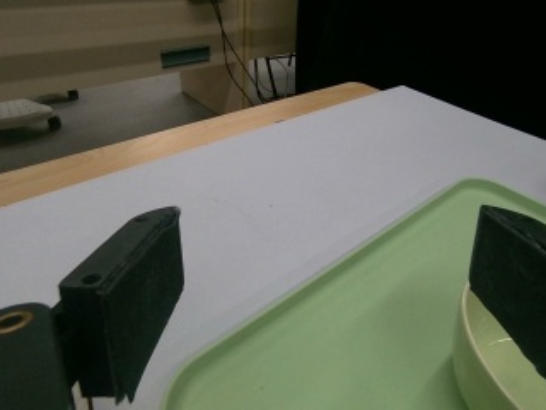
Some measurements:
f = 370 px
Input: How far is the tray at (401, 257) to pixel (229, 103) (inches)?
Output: 59.4 in
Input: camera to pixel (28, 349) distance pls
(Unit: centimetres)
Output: Close to 5.6 cm.
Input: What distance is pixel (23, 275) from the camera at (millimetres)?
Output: It's about 268 mm away.
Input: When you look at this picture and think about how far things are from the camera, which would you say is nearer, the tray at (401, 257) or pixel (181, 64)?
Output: Going with the tray at (401, 257).
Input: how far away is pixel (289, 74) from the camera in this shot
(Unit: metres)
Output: 2.039 m.
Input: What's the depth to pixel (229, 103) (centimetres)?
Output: I'd estimate 169.1 cm.
